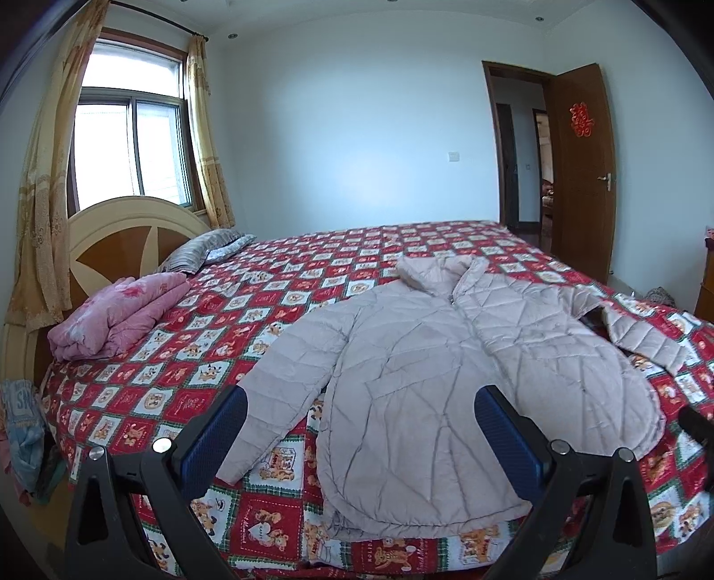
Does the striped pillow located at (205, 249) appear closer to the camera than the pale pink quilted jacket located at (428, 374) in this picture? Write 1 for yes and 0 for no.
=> 0
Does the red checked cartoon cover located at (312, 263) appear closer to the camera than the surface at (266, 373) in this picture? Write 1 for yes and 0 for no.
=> 0
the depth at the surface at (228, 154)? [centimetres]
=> 205.0 centimetres.
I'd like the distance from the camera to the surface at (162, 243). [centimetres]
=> 129.6 centimetres.
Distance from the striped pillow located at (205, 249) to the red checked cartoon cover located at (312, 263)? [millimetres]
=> 752 millimetres.
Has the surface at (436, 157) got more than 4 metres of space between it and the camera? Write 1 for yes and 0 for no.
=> 0
